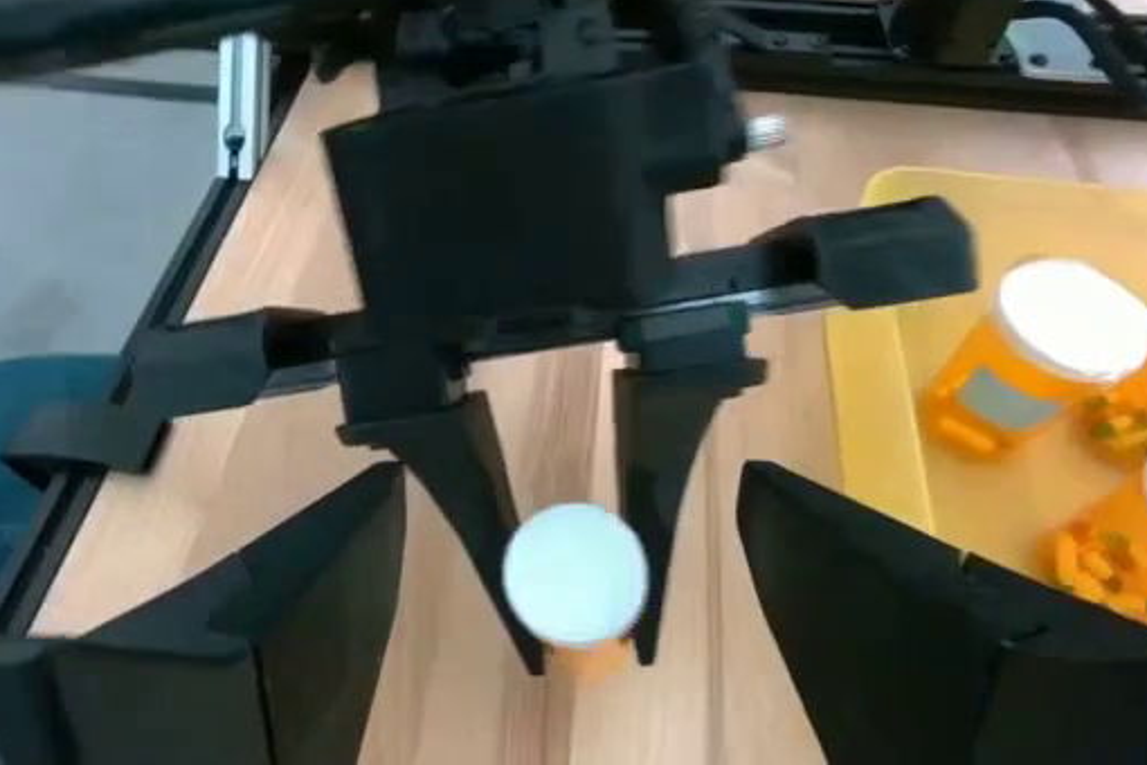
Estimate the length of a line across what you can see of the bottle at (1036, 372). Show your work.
Physical span ~ 7.4 cm
Opposite edges: (978, 457), (1103, 276)
Span in pixels = sqrt((1103 - 978)**2 + (457 - 276)**2) = 220 px
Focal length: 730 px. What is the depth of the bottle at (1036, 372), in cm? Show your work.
Depth = focal length * physical span / span in pixels = 730 * 7.4 / 220 = 24.6 cm
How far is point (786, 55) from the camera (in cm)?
39.4
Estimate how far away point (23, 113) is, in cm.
175.1
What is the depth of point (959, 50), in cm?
37.8
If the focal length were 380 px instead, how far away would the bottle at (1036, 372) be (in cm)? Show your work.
Depth = focal length * physical span / span in pixels = 380 * 7.4 / 220 = 12.8 cm
